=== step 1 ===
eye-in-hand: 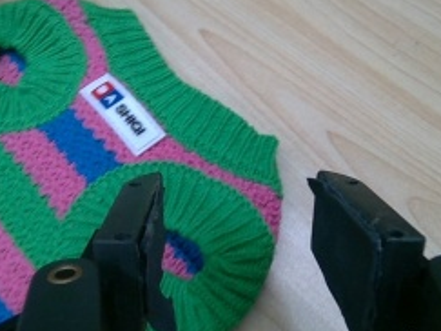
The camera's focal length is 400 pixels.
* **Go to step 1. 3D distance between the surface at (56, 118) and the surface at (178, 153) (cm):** 5
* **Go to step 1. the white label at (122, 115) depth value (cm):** 15
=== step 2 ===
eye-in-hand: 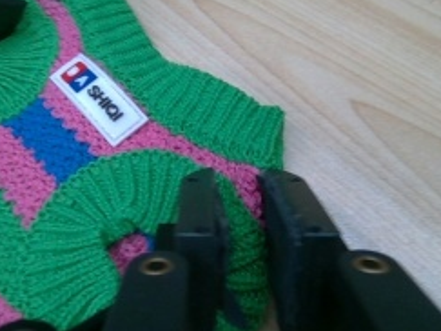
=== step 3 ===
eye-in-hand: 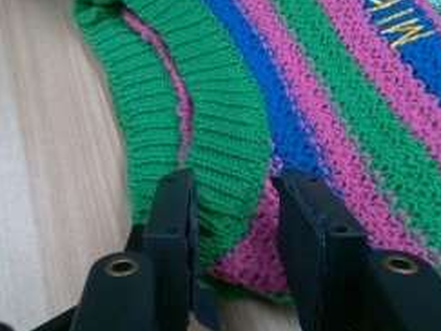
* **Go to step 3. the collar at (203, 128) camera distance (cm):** 11
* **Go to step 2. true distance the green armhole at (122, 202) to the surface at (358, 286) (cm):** 6
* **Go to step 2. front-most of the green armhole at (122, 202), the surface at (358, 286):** surface at (358, 286)
